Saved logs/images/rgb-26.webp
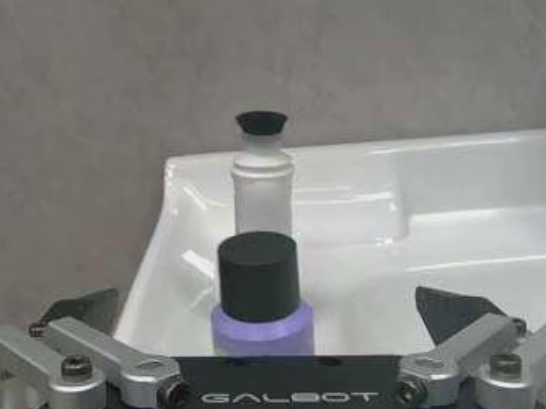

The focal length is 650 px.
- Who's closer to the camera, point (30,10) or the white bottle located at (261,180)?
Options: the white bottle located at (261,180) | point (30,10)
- the white bottle located at (261,180)
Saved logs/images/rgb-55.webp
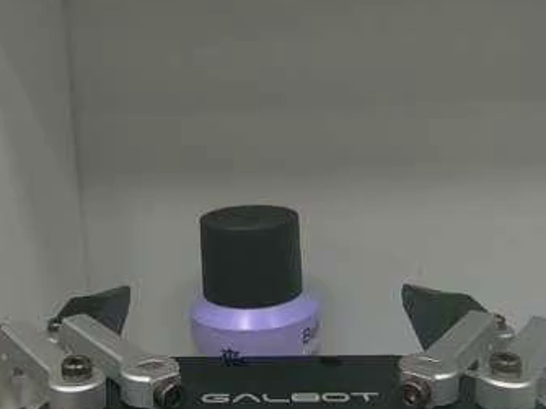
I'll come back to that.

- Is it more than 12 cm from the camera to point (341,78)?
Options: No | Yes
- Yes
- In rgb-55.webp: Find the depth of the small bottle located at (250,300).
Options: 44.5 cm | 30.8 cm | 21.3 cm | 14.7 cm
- 21.3 cm
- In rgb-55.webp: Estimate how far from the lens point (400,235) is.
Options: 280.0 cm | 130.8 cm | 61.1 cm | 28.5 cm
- 28.5 cm
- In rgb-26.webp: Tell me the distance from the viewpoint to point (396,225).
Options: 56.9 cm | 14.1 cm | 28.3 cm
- 56.9 cm
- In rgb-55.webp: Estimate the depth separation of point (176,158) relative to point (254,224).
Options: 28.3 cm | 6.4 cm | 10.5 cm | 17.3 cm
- 6.4 cm
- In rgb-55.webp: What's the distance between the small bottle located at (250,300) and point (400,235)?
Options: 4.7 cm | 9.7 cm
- 9.7 cm
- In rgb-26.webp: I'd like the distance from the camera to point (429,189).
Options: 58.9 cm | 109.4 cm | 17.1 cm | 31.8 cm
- 58.9 cm
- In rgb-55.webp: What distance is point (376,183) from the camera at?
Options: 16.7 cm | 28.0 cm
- 28.0 cm
